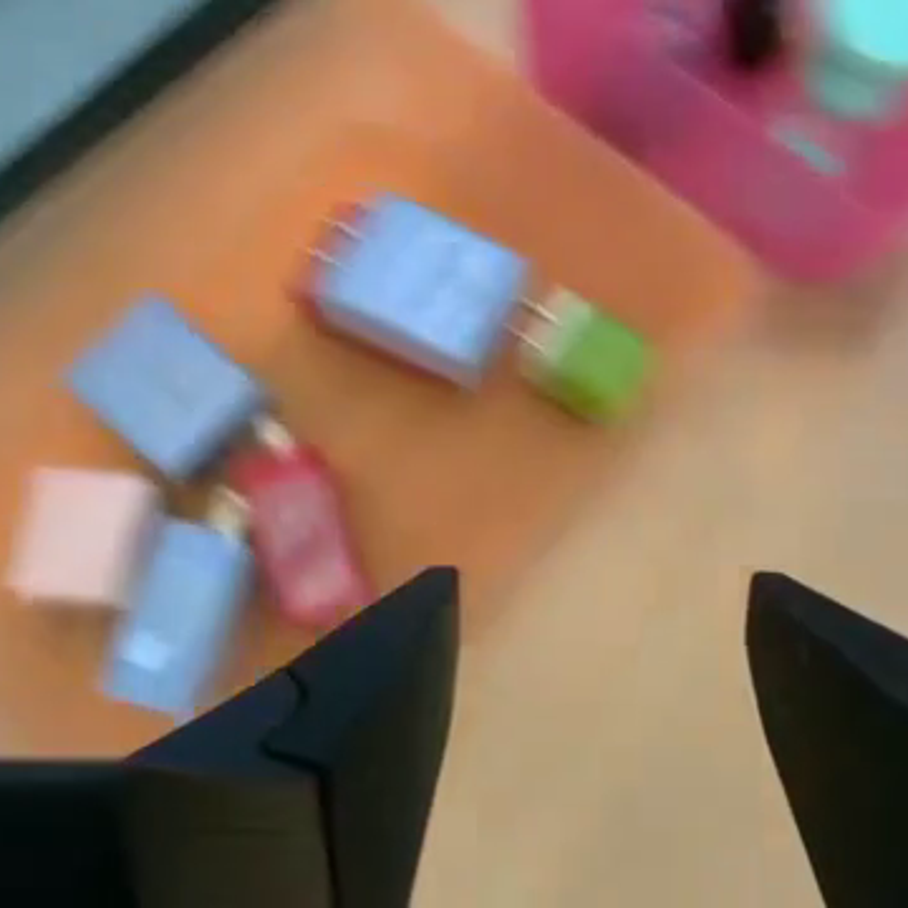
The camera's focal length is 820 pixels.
Prompt: left/right distance from the fingertips to the mint cylinder
(A) right: 10.3 cm
(B) left: 10.3 cm
Response: A

Prompt: How far ahead, along the approach direction, is the red block from the gripper fingers?
(A) 13.6 cm
(B) 8.2 cm
(C) 36.8 cm
(D) 22.4 cm
Response: A

Prompt: Please say if the red block is on the left or right of the tool.
(A) left
(B) right
Response: A

Prompt: The mint cylinder: how far in front of the fingers, along the direction the hand points?
(A) 9.7 cm
(B) 19.1 cm
(C) 13.6 cm
Response: B

Prompt: Up or down, and how much, to bring the fingers in line with the mint cylinder in the wrist camera picture?
(A) up: 9.4 cm
(B) down: 9.4 cm
Response: A

